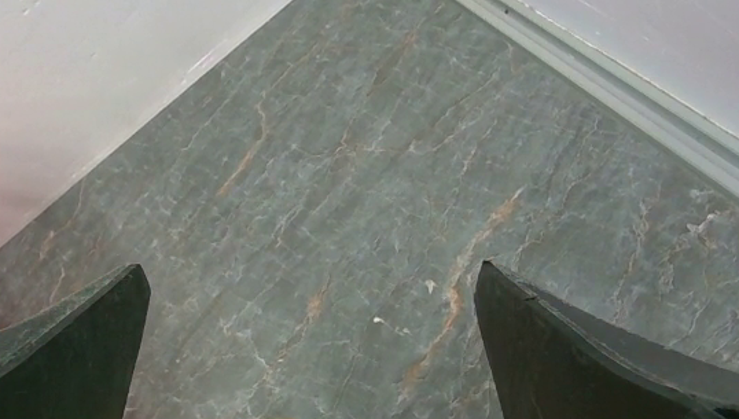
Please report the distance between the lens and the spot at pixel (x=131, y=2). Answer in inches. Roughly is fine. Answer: Approx. 23 inches.
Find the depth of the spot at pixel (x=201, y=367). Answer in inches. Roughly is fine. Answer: Approx. 19 inches.
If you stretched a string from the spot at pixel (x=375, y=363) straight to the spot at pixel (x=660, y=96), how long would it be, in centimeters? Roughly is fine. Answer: Approx. 29 centimeters.
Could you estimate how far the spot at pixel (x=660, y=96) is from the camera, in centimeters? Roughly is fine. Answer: Approx. 46 centimeters.
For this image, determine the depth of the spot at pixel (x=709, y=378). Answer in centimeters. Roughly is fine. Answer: Approx. 8 centimeters.
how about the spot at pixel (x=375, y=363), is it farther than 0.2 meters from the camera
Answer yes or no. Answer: Yes.
